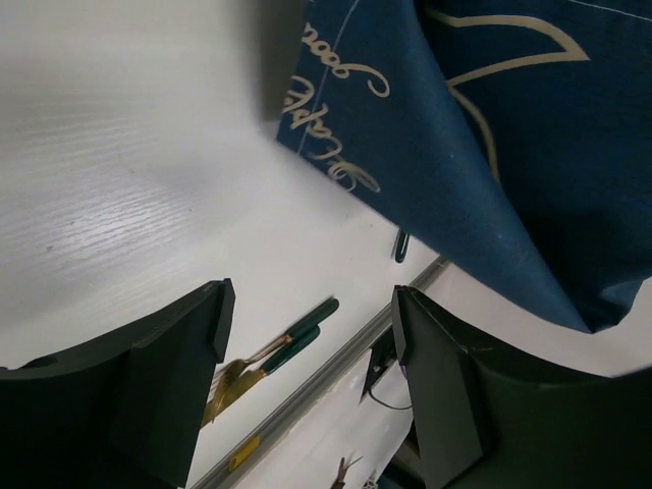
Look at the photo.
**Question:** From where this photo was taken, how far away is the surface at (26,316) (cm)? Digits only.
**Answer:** 18.3

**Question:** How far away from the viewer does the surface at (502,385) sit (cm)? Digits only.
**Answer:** 6.1

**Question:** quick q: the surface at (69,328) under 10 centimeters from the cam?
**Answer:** no

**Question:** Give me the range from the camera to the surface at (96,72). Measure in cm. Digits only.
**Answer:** 17.2

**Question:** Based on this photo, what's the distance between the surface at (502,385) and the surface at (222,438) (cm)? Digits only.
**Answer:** 35.8

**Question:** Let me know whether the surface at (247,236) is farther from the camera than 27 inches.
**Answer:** no

